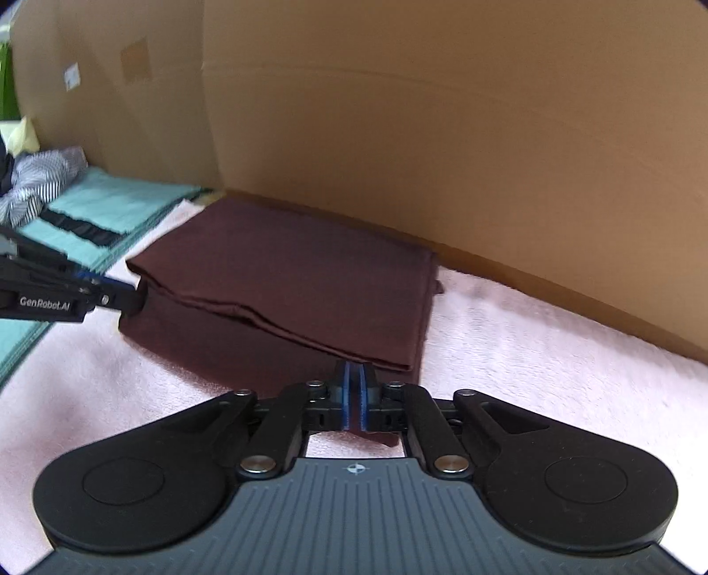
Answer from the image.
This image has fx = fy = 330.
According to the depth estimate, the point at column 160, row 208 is 355 millimetres from the camera.
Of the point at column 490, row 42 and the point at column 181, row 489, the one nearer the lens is the point at column 181, row 489.
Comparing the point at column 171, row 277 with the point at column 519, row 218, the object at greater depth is the point at column 519, row 218.
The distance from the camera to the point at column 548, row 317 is 255 millimetres.
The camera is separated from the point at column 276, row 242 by 239 millimetres.
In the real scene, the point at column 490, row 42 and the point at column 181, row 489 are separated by 269 millimetres, point to point.
